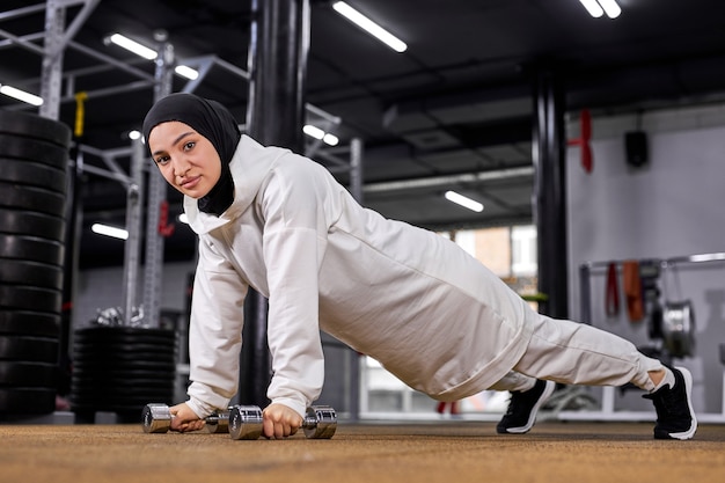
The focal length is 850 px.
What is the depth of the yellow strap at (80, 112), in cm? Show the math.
Opposite edges: (81, 91), (79, 138)
Physical size ≈ 28.7 cm
Size in pixels = √((81 − 79)² + (138 − 91)²) = 47 px
Distance = focal length × physical size ÷ size in pixels = 850 × 28.7 ÷ 47 = 519.0 cm
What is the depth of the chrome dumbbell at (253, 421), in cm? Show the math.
Opposite edges: (228, 423), (337, 423)
Physical size ≈ 20.0 cm
Size in pixels = 337 − 228 = 109 px
Distance = focal length × physical size ÷ size in pixels = 850 × 20.0 ÷ 109 = 156.0 cm
